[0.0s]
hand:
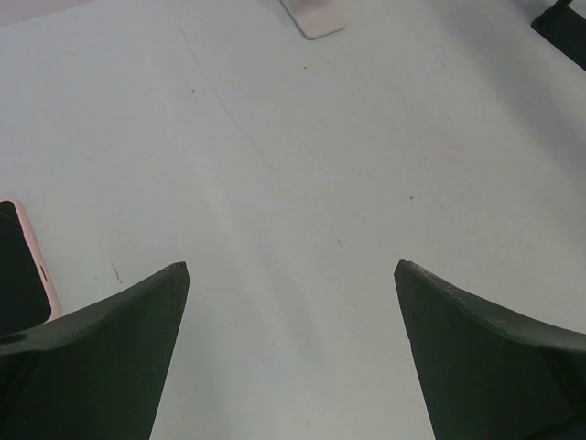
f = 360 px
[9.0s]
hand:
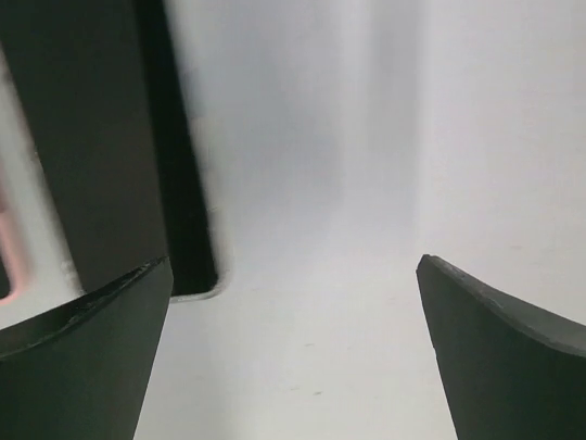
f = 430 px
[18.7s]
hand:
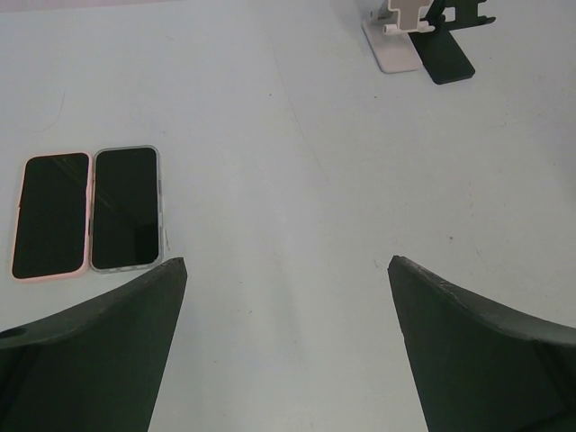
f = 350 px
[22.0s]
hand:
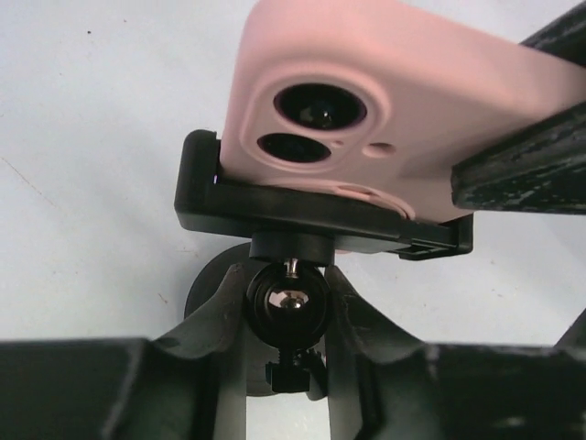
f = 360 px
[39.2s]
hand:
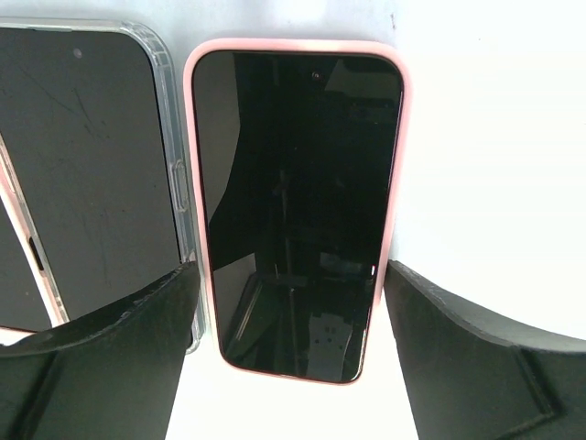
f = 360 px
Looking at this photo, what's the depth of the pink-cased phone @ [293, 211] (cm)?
13.2 cm

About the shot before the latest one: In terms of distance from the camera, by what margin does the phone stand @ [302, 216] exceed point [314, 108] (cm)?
2.9 cm

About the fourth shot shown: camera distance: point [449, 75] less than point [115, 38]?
yes

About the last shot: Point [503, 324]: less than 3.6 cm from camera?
no

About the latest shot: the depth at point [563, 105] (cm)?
11.2 cm

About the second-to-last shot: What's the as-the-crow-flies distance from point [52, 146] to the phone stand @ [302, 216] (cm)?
27.5 cm

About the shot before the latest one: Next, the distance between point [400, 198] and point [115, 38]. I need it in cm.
32.6 cm

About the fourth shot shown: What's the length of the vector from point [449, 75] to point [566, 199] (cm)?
3.8 cm

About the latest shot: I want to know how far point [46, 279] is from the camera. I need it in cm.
16.9 cm

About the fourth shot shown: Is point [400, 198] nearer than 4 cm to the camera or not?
no

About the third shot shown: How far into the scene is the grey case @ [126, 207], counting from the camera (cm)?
39.3 cm

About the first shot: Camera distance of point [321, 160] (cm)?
43.0 cm

